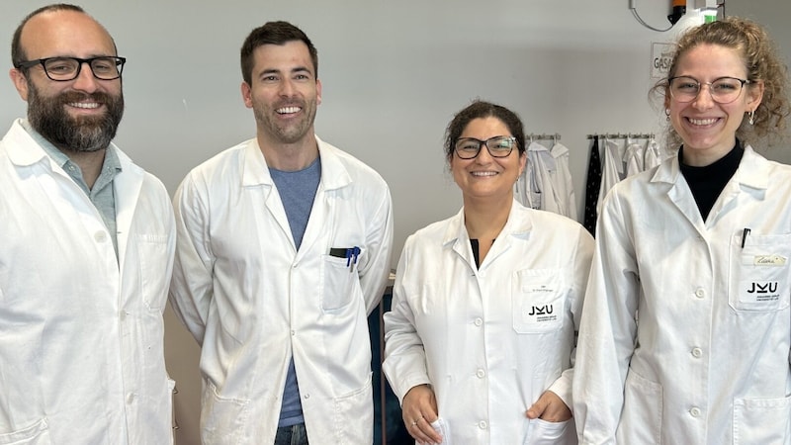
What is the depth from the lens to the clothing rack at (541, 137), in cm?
388.5
